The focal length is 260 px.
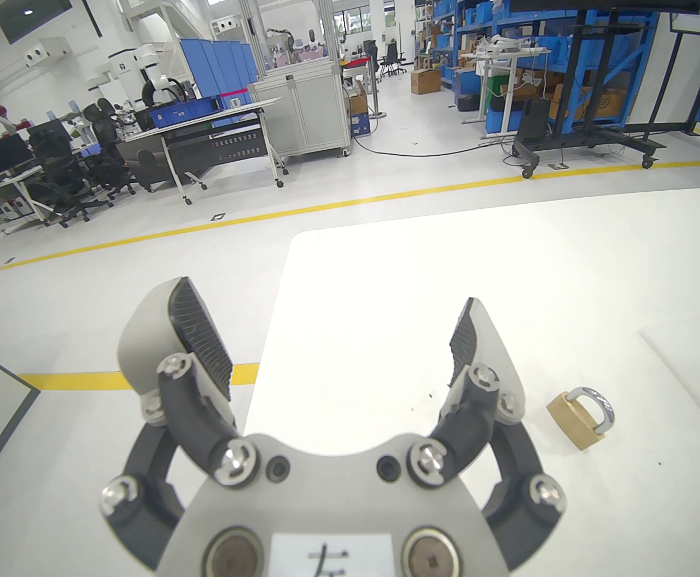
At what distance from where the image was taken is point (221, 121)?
2.532 m

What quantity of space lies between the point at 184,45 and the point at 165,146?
3.012 ft

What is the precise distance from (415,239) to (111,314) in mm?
2017

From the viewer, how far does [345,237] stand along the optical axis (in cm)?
50.7

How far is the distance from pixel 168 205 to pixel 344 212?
2.174 m

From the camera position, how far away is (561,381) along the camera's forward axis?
0.262 meters

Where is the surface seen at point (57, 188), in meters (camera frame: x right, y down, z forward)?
(-3.416, -1.204, 2.888)

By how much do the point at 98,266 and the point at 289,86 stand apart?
96.98 inches

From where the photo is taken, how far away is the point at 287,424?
0.922 ft

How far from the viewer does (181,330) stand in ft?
0.291

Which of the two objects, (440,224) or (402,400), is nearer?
(402,400)

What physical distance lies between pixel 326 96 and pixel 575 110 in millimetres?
2261

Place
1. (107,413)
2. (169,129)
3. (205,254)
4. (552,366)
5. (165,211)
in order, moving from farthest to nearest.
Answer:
(165,211)
(169,129)
(205,254)
(107,413)
(552,366)

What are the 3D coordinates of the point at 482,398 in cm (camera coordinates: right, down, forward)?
(4.2, 3.3, 7.6)

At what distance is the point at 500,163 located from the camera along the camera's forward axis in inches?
87.00

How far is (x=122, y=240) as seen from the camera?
2437 mm

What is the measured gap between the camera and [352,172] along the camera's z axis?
2616 mm

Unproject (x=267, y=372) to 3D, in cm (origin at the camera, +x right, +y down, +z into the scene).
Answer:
(-9.2, 10.7, 32.9)

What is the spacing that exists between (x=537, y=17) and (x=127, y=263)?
13.240 feet

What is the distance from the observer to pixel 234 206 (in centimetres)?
250.1

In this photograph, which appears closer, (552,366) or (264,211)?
(552,366)

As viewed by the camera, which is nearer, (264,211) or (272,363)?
(272,363)

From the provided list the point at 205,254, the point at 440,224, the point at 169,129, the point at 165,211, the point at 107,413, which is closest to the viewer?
the point at 440,224
